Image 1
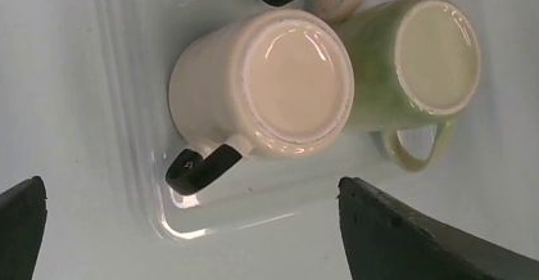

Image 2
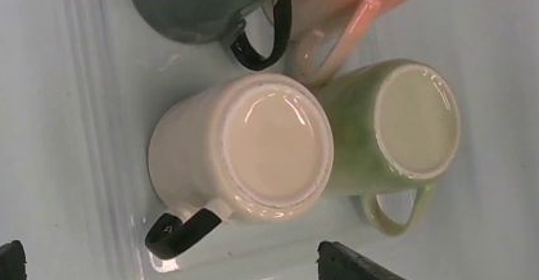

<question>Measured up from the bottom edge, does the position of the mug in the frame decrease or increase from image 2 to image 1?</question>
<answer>Increase</answer>
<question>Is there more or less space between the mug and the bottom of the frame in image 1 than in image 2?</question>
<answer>More</answer>
